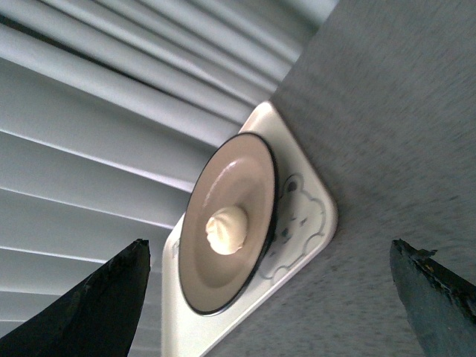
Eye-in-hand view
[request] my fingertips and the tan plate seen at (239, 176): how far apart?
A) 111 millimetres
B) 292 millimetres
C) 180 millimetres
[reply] B)
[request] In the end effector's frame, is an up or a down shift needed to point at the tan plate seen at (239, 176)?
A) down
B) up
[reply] A)
